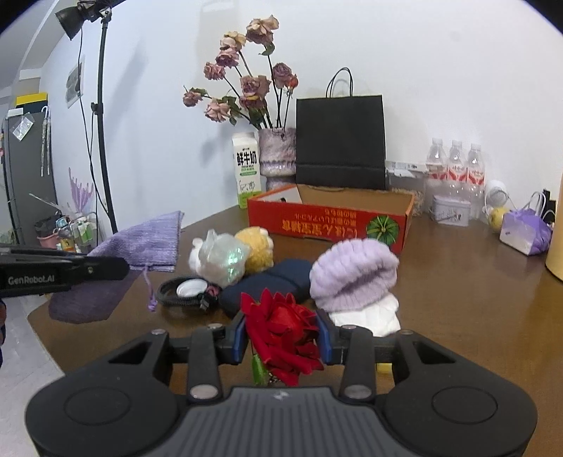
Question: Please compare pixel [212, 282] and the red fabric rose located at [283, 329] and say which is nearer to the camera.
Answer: red fabric rose located at [283, 329]

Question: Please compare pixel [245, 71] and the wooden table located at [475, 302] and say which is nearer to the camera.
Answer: wooden table located at [475, 302]

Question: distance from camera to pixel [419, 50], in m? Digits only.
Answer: 0.518

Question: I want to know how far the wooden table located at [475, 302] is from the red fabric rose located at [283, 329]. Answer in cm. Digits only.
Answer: 29.7

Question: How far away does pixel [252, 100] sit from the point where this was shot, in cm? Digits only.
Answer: 61.0

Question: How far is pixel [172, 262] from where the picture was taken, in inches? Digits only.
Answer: 7.6

